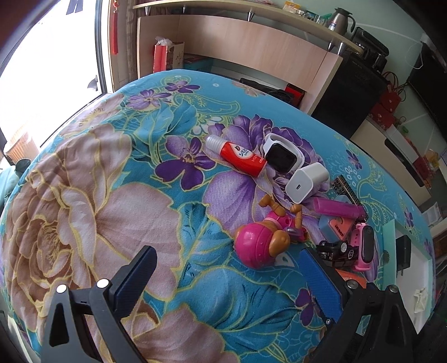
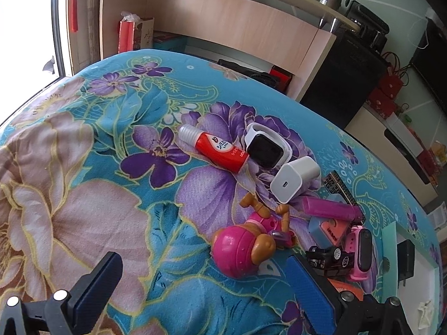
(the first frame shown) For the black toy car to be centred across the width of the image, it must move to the left.
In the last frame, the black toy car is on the right.
